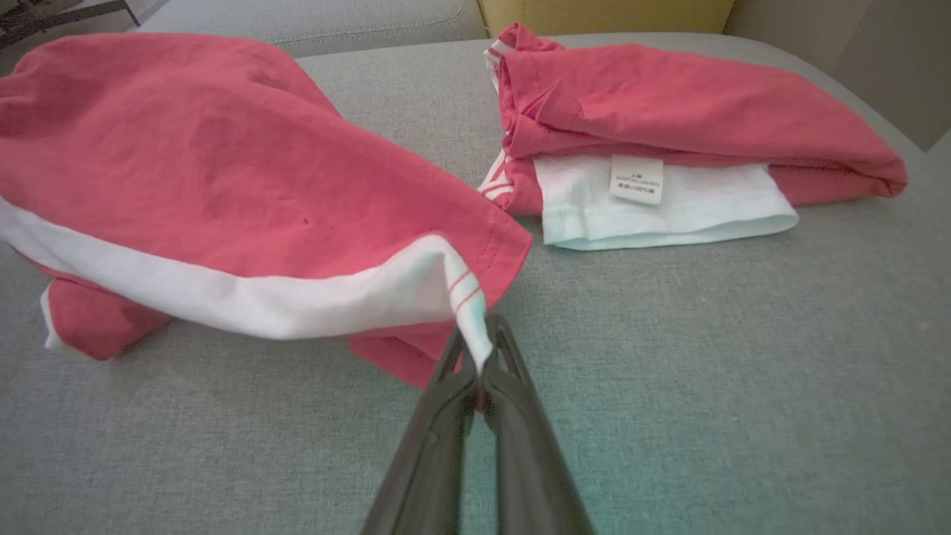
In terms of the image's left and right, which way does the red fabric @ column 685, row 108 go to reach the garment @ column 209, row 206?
Left

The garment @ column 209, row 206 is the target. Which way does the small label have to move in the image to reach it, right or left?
Left

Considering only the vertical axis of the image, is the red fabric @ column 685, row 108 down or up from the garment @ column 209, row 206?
Up

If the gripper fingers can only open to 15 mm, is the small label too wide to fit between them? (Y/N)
Y

